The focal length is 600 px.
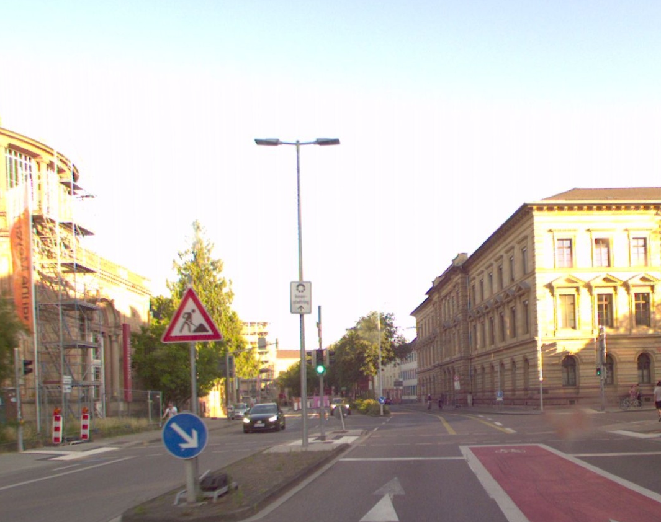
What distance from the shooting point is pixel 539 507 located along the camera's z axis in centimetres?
720

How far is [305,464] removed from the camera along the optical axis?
475 inches

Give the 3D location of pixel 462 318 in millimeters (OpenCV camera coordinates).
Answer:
(15519, 6505, 68620)

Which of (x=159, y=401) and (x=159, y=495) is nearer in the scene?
(x=159, y=495)

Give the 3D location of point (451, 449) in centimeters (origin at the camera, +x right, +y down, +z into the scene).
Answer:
(335, 502, 1563)

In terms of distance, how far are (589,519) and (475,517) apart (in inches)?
54.5

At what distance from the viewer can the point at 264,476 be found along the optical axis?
34.2 feet

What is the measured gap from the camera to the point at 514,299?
5183 centimetres

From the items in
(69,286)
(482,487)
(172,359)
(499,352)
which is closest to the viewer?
(482,487)

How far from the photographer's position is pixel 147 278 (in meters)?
47.5

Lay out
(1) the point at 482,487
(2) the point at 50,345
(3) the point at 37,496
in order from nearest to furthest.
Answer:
(1) the point at 482,487, (3) the point at 37,496, (2) the point at 50,345

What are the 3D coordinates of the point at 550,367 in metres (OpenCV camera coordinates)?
(17.55, 8.07, 45.13)

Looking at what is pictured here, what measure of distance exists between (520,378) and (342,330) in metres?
18.4

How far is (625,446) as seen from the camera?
48.2ft

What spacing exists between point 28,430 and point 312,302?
13139mm

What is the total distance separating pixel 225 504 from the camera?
7.55 meters

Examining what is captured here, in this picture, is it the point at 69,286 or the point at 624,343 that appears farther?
the point at 624,343

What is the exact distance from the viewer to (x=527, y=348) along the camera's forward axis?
4808cm

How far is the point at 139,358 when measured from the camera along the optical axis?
4093cm

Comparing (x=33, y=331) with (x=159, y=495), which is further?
(x=33, y=331)

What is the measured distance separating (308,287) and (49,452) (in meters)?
11.6

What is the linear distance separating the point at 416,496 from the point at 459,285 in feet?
208

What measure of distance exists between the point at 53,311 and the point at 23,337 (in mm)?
9315
